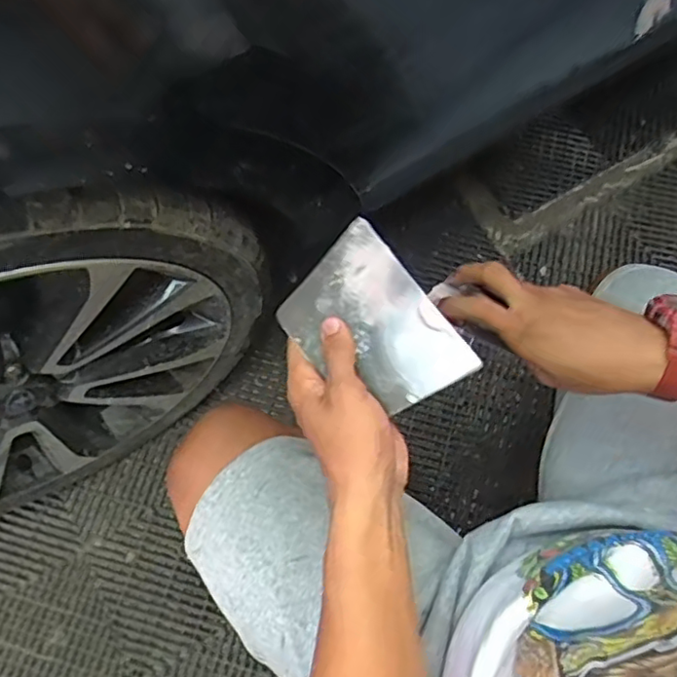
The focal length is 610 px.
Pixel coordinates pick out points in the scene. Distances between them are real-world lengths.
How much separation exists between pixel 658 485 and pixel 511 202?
658 millimetres

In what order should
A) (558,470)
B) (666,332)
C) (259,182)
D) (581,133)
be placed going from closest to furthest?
(666,332), (259,182), (558,470), (581,133)

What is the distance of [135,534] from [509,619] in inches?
26.49

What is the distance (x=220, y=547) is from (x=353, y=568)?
8.47 inches

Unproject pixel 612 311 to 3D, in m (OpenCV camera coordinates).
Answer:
(0.220, -0.022, 0.480)

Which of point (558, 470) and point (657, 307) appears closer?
point (657, 307)

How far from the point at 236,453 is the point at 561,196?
0.793 metres

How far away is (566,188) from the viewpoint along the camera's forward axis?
43.09 inches

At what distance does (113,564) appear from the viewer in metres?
0.943

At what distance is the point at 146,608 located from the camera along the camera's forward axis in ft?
3.014

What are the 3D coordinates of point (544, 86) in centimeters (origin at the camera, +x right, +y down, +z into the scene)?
(24.5, -30.1, 71.0)

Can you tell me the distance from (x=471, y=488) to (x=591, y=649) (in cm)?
61.8

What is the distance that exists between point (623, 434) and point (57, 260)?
0.547 meters

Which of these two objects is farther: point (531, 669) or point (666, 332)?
point (666, 332)

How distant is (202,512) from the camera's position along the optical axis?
582mm

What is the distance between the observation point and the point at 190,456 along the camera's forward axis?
0.594 m

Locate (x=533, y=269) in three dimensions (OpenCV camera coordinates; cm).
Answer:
(34.8, -12.3, 106.9)

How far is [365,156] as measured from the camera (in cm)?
60.5

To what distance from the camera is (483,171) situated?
3.585ft

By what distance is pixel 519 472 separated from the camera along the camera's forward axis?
91.6cm

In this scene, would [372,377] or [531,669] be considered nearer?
[531,669]

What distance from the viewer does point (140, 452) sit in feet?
3.244

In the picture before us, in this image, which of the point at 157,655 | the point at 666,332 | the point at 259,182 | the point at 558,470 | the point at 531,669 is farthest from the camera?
the point at 157,655
